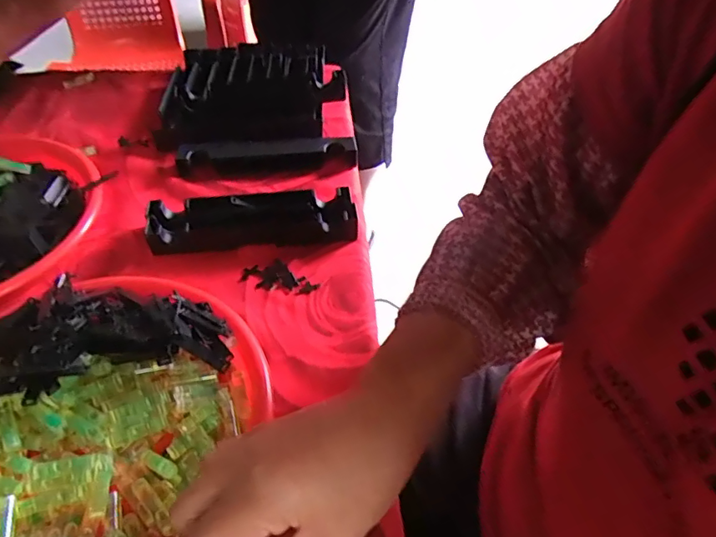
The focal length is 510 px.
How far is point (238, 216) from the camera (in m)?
0.474
